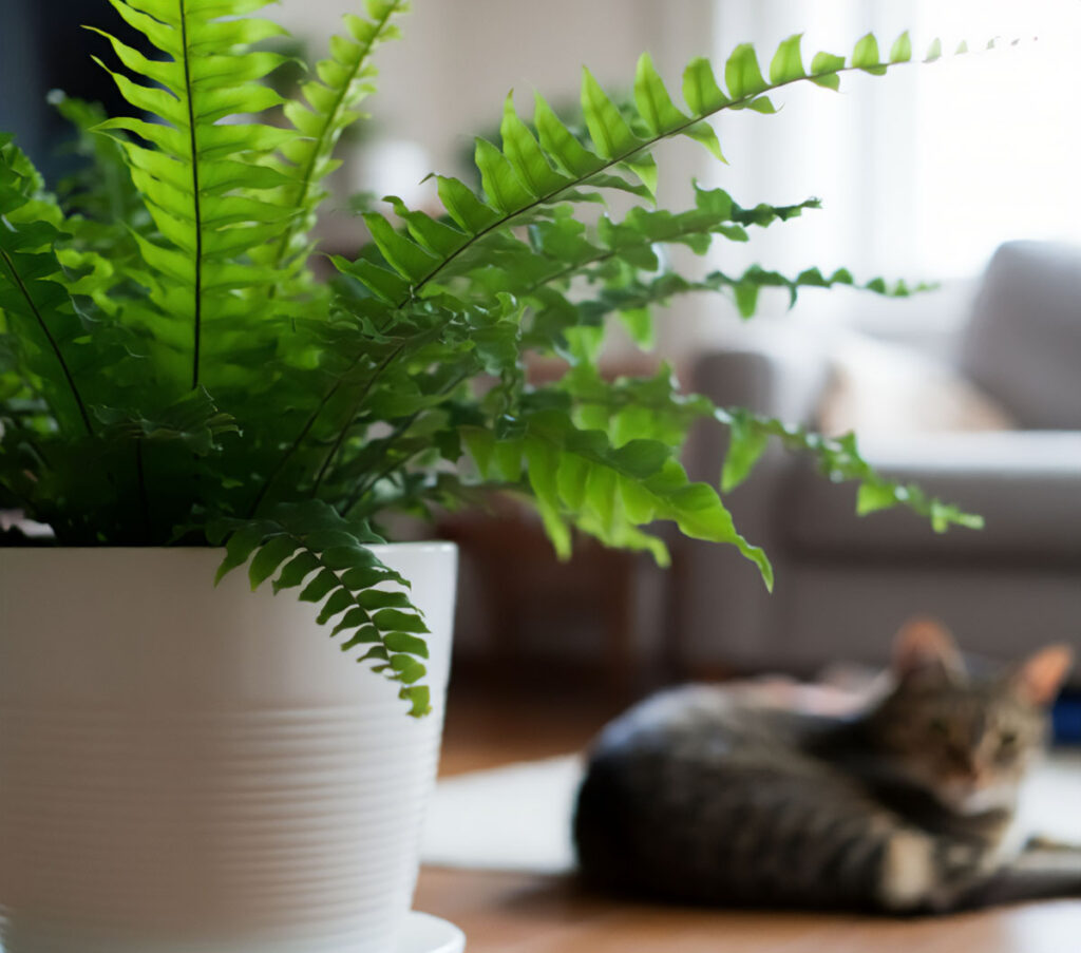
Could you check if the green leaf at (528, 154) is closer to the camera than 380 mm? no
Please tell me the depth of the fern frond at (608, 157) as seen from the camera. 736 mm
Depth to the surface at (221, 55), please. 744 mm
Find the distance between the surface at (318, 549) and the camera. 732 mm
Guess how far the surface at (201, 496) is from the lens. 789 mm
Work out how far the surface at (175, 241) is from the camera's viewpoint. 760 mm
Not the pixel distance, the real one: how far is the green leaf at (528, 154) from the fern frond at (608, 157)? 30 mm
